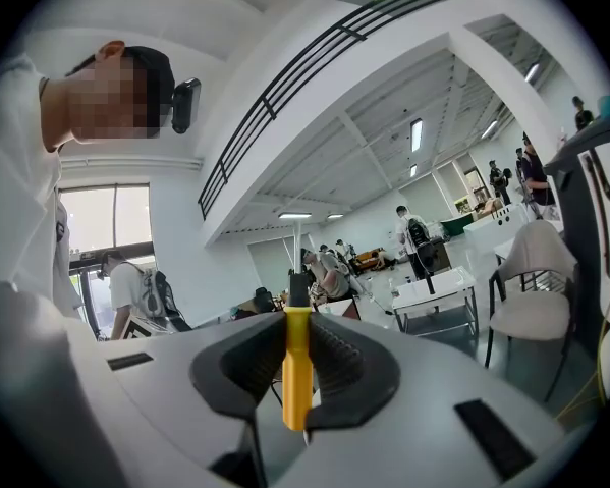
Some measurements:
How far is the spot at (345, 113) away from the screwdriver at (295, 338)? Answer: 2.06 m
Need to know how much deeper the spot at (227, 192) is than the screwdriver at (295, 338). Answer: 2.23 m
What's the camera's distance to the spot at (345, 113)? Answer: 1.37 m
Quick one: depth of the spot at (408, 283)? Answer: 1.13 m
